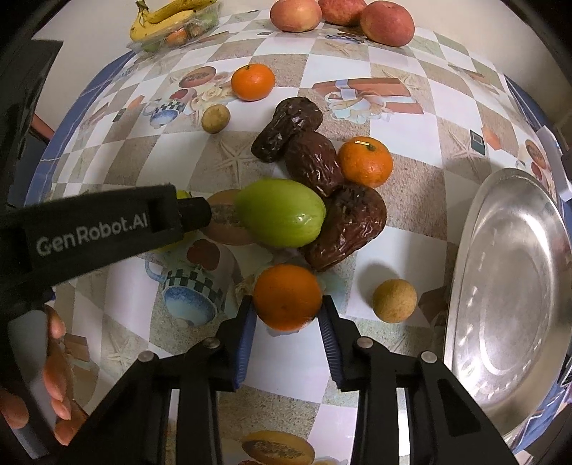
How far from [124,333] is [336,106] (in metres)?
0.266

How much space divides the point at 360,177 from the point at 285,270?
0.232ft

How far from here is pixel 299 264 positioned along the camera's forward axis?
13.7cm

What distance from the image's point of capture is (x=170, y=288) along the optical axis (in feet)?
0.467

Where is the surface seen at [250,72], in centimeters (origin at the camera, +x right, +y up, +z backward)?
(-2.9, 14.8, -14.2)

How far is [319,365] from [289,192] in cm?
10.4

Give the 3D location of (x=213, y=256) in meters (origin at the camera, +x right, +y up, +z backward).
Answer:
(-0.049, -0.007, -0.144)

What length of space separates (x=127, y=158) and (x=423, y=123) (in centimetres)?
29.9

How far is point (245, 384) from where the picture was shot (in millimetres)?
122

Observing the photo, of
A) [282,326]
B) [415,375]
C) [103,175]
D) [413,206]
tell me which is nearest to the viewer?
[415,375]

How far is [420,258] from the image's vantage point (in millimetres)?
127

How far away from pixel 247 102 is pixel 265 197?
0.124 metres

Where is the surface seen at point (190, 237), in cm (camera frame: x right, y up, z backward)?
(-6.9, 0.6, -14.9)

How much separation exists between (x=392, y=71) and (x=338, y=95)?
0.269ft

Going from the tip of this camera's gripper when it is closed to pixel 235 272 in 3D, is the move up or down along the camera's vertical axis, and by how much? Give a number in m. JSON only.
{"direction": "up", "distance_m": 0.019}

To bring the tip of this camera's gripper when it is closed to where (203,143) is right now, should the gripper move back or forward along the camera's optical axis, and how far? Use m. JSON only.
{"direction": "forward", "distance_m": 0.037}

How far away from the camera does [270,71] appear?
5.85 inches

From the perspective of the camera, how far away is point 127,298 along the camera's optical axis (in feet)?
0.476

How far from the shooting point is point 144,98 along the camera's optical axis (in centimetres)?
20.3

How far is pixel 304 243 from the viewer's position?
0.118m

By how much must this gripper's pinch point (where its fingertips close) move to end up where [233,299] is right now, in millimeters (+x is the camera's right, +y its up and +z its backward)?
(-34, 2, -6)

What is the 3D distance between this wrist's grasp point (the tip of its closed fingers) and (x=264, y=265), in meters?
0.029

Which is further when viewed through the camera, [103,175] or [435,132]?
[103,175]

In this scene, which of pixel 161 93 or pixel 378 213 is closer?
pixel 378 213

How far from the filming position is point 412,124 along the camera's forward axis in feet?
0.477

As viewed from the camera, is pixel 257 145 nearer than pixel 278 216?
No

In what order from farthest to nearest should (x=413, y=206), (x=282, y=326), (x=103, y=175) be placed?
(x=103, y=175), (x=413, y=206), (x=282, y=326)
